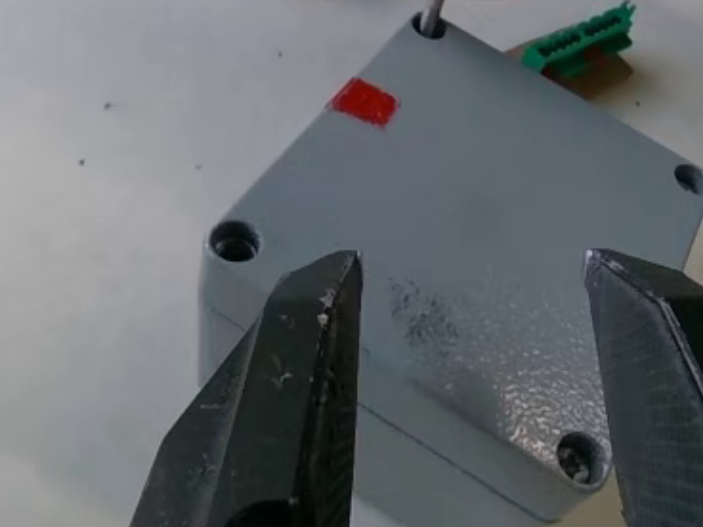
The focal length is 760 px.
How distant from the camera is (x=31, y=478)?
149mm

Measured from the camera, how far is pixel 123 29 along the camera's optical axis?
0.211 metres

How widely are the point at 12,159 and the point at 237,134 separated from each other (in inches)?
2.14

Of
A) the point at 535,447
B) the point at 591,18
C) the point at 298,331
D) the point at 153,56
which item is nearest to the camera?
the point at 298,331

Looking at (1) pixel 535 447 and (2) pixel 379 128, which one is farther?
(2) pixel 379 128

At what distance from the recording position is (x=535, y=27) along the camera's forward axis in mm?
248

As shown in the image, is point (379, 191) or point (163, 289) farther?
point (163, 289)

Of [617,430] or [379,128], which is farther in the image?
[379,128]

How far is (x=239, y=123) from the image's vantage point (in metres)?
0.203

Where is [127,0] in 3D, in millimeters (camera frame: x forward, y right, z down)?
(217, -65, -76)

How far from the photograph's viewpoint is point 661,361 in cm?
7.4

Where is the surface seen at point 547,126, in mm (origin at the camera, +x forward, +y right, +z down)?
(146, 39, -27)

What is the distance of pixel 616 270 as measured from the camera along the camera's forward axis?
9.0 cm

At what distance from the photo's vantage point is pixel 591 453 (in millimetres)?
110

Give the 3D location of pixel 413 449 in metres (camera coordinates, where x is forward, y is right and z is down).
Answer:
(0.127, 0.010, 0.031)

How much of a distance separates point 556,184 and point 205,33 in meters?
0.123

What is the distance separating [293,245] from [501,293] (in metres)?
0.035

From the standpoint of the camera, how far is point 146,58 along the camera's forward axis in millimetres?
208

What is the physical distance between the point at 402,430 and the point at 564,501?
2.7cm

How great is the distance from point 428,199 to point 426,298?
0.021 metres

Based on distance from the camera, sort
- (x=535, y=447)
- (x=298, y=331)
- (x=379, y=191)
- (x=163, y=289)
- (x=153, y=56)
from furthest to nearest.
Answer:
(x=153, y=56) → (x=163, y=289) → (x=379, y=191) → (x=535, y=447) → (x=298, y=331)

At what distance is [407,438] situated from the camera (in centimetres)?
12.4
